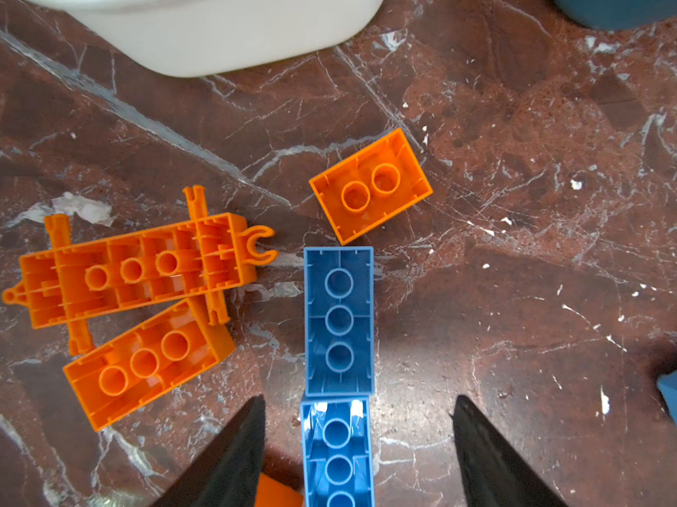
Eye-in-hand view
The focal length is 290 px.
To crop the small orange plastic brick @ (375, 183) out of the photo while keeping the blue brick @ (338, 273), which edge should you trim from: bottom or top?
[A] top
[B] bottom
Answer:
[A] top
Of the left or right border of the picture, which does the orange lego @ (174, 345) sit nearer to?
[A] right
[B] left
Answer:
[B] left
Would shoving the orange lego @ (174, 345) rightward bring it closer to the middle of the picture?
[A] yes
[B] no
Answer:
[A] yes
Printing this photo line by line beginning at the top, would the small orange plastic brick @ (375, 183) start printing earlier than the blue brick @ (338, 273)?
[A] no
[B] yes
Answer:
[B] yes
